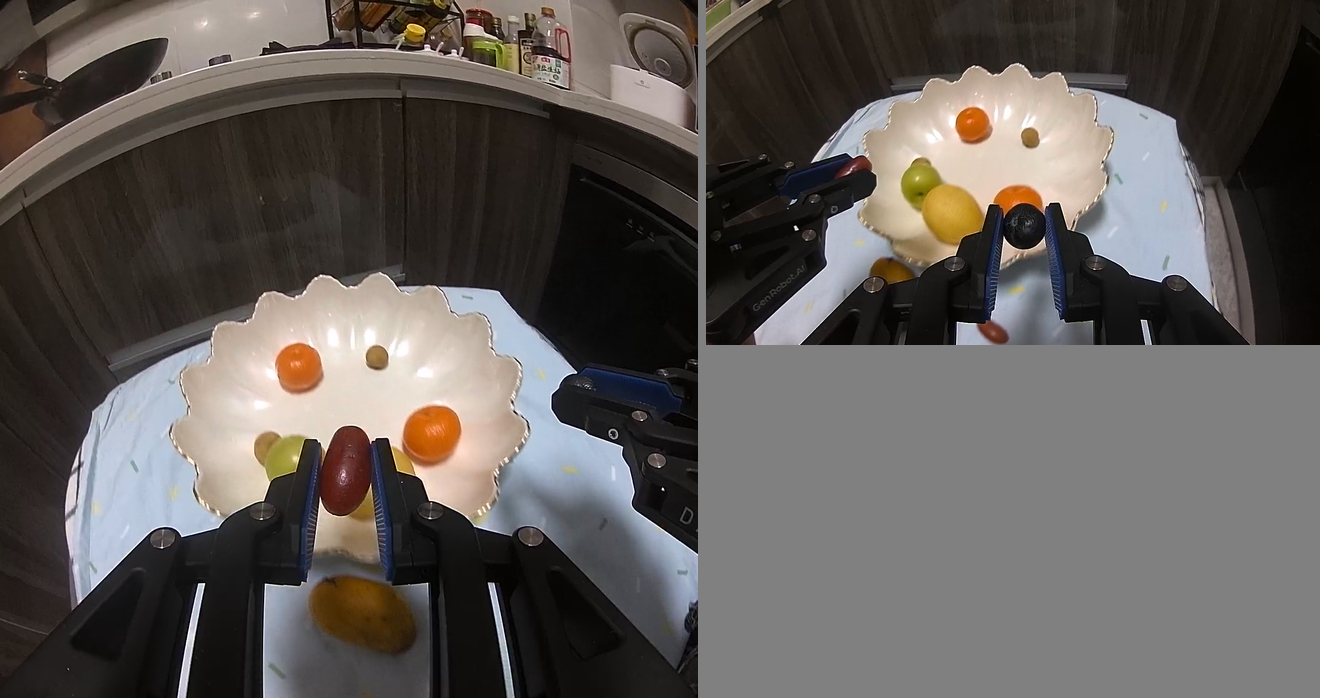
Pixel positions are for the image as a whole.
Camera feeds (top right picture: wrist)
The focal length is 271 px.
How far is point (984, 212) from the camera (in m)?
0.28
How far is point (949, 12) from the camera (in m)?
0.48
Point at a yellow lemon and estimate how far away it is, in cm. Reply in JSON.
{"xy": [951, 213], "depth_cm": 22.8}
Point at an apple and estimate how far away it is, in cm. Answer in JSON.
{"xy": [917, 183], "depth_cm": 26.2}
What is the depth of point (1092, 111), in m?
0.29
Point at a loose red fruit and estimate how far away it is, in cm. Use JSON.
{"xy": [992, 332], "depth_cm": 18.3}
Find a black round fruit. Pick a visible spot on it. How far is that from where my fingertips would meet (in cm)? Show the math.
Where the fingertips would meet: pixel (1025, 216), depth ≈ 12.9 cm
Black round fruit: pixel (1024, 228), depth ≈ 10.9 cm
Ahead = object depth - fingertip depth = 10.9 - 12.9 = -2.0 cm
Right of the fingertips ≈ 0.0 cm
Down from the fingertips ≈ 0.0 cm
Straight-line distance = sqrt(ahead^2 + right^2 + down^2) = sqrt((-2.0)^2 + 0.0^2 + 0.0^2) = 2.0 cm
